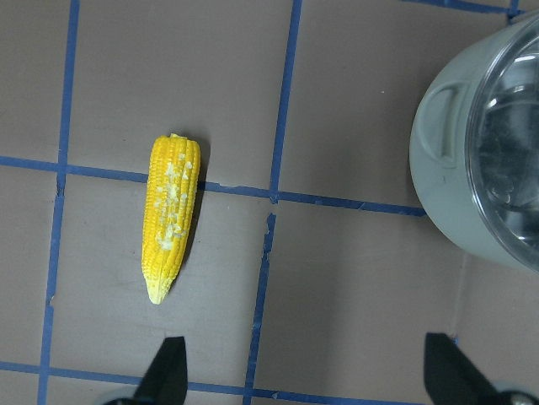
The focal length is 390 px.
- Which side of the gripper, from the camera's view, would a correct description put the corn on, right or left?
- left
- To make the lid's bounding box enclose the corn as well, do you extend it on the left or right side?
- left
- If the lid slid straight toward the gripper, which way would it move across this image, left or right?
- left
